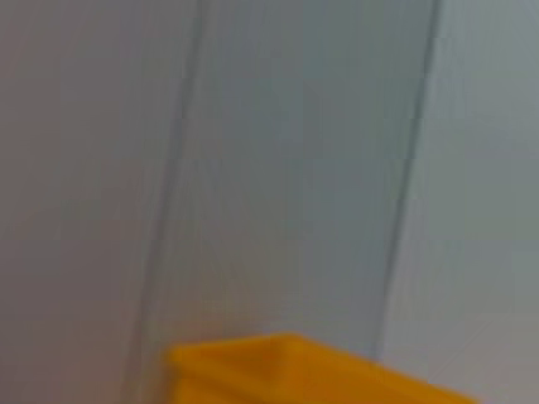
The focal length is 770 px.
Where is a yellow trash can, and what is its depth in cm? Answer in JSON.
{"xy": [239, 394], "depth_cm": 49.9}
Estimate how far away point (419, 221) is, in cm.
86.5
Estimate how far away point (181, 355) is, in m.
0.554
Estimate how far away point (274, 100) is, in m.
0.641
